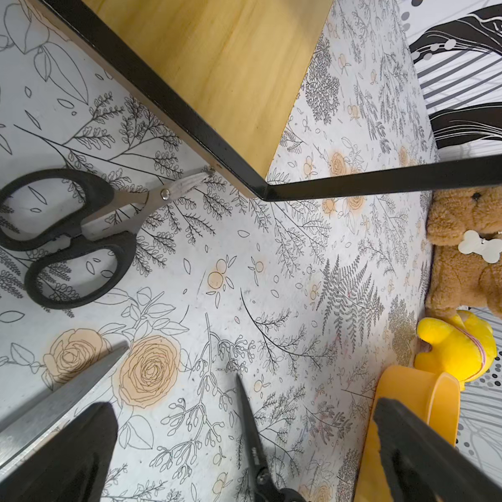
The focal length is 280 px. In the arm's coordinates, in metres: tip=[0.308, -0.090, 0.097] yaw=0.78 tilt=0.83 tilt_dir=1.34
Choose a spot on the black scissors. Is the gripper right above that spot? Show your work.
Black scissors: at (105, 199)
Spot straight below the gripper: (135, 341)
Offset right in the picture ≈ -0.015 m
Offset up in the picture ≈ 0.071 m
Picture right, in the arm's axes = (cos(yaw), sin(yaw)) = (cos(0.78), sin(0.78)) = (0.711, 0.703)
Picture up, in the arm's axes = (-sin(yaw), cos(yaw)) = (-0.703, 0.711)
Move = offset right · picture right + offset up · picture up = -0.015 · (0.711, 0.703) + 0.071 · (-0.703, 0.711) = (-0.061, 0.040) m
Goal = tip + move = (0.308, -0.090) + (-0.061, 0.040) = (0.247, -0.050) m
Length of the move = √((-0.061)² + 0.040²) = 0.073 m
Lined up (within 0.02 m)? 0.073 ≥ 0.02, so no
